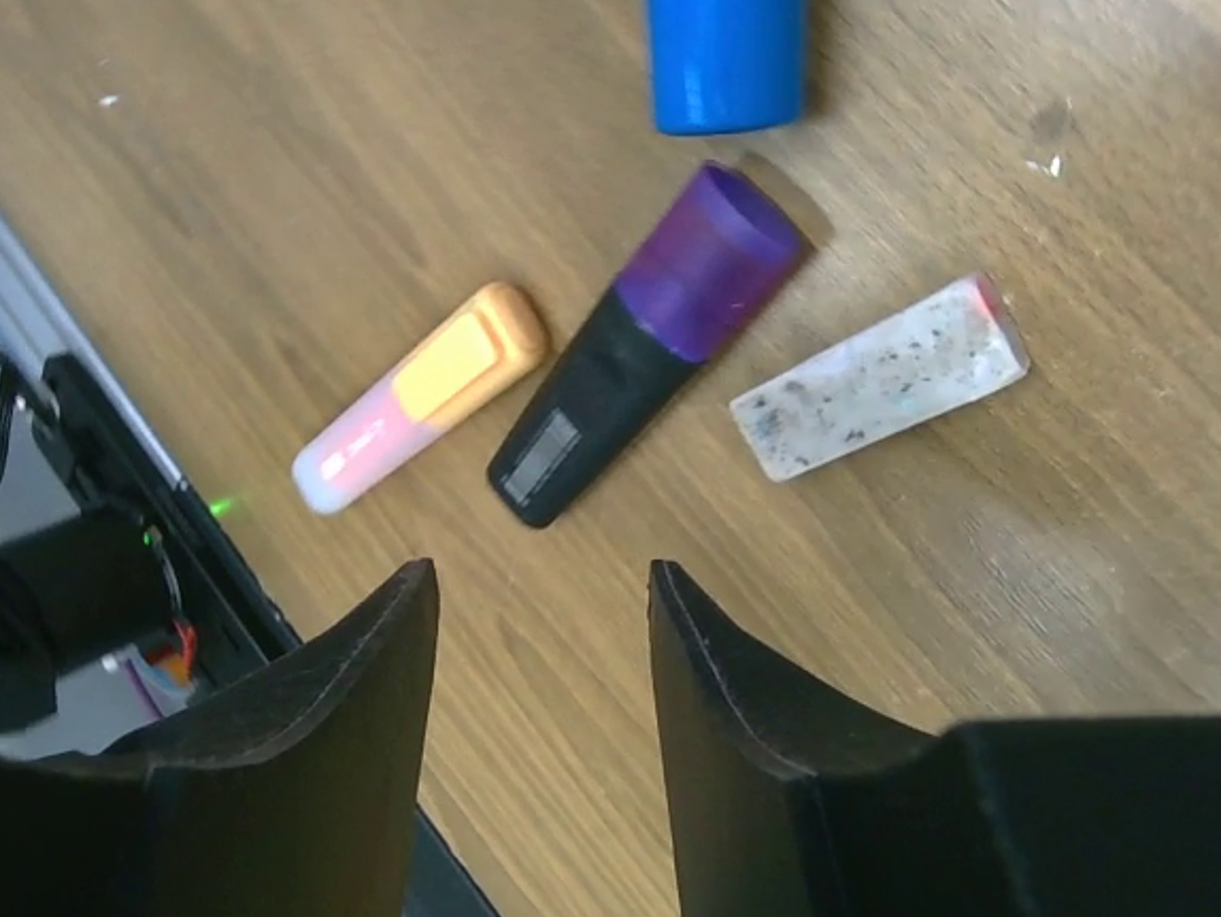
What does the purple cap measure across?
Options: 3.5 cm | 7.6 cm | 1.6 cm
3.5 cm
How far is the blue-and-grey stubby marker near (x=724, y=13) from the purple cap near (x=724, y=247)?
Options: 0.7 cm | 2.3 cm | 4.1 cm | 1.2 cm
4.1 cm
If I'm looking through this camera, how far away is the blue-and-grey stubby marker near (x=724, y=13)?
Options: 13.6 cm | 6.6 cm | 3.2 cm | 27.9 cm
13.6 cm
